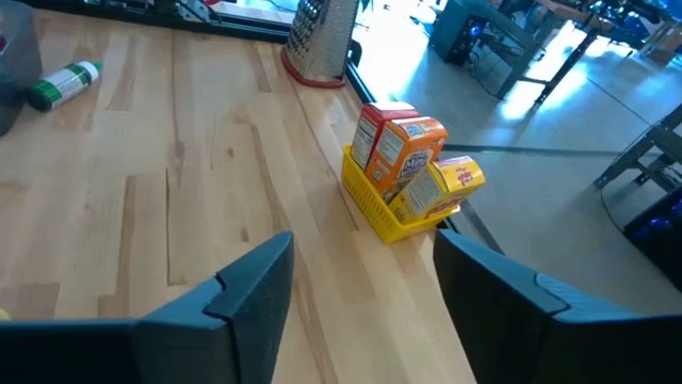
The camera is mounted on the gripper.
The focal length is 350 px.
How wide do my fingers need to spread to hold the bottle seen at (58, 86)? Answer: Maybe 37 millimeters.
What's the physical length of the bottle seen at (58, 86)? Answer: Roughly 112 millimeters.
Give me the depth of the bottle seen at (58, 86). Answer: I'd estimate 442 millimeters.
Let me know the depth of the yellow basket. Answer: Its depth is about 438 millimeters.
